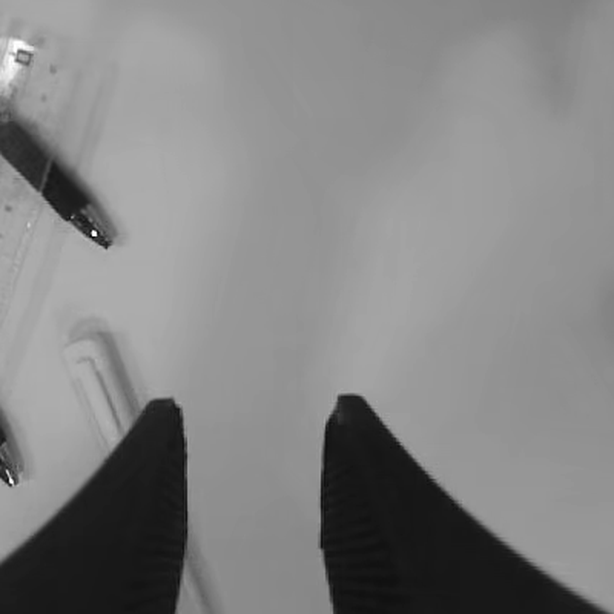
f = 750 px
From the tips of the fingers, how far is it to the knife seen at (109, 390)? 15.6 centimetres
